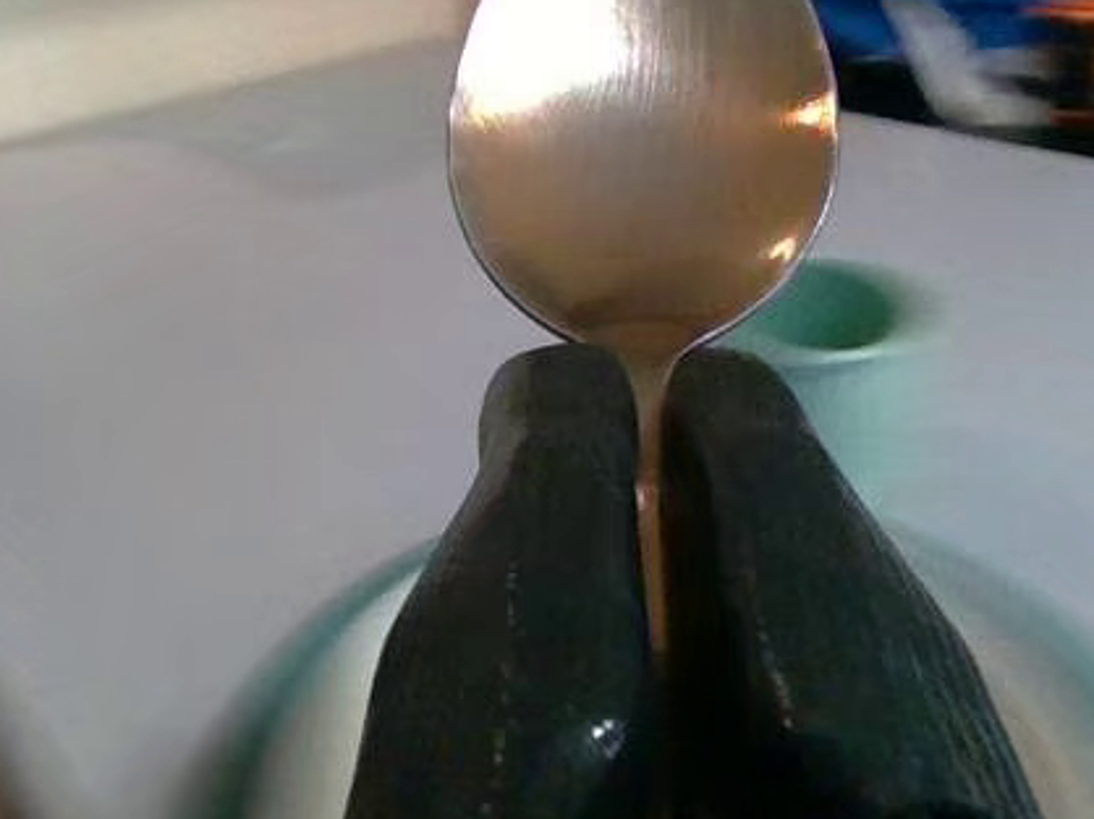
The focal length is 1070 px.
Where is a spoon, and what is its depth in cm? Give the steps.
Position in the image: (647, 103)
Edges: (449, 170), (772, 292)
Apparent size = sqrt((772 - 449)^2 + (292 - 170)^2) = 345 px
Physical size: about 3.9 cm
Distance = focal length * physical size / apparent size = 1070 * 3.9 / 345 = 12.1 cm
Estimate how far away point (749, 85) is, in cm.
12.0
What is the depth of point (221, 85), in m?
0.927
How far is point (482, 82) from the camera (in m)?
0.122
